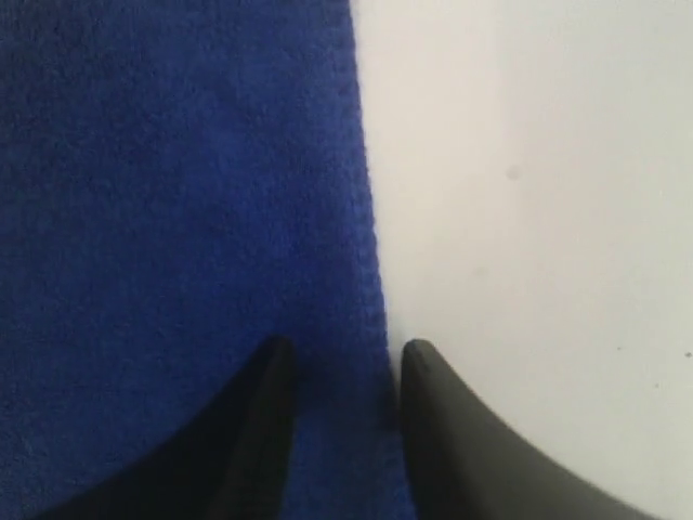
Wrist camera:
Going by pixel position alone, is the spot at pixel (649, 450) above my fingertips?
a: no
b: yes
a
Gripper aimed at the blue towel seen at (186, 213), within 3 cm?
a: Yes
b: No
b
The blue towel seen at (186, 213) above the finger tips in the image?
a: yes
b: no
a
